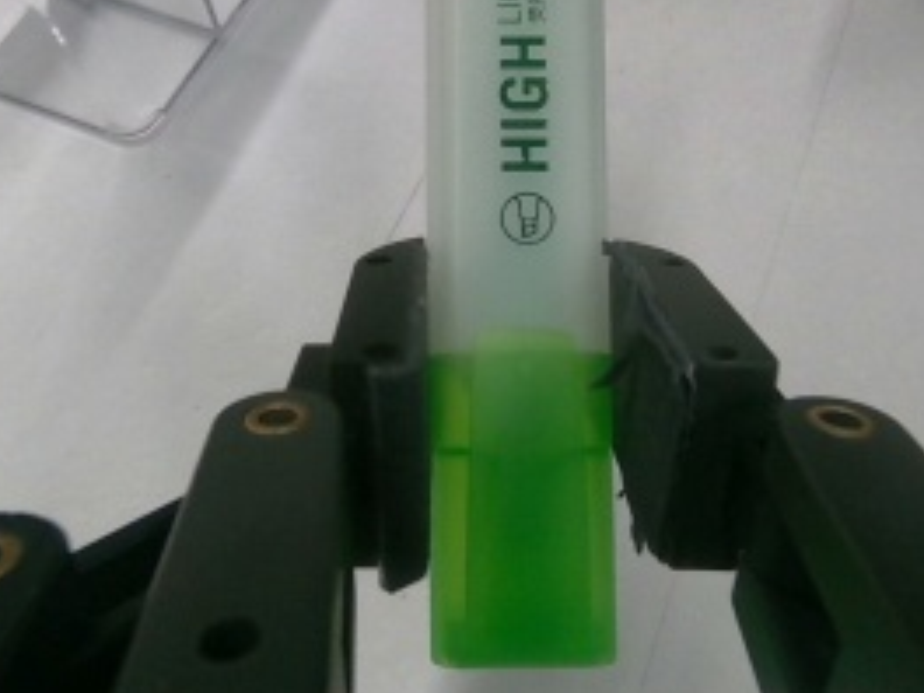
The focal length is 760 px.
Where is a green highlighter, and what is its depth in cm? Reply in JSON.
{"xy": [519, 365], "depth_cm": 8.8}
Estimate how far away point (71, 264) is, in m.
0.191
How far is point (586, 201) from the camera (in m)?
0.092
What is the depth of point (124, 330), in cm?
18.4
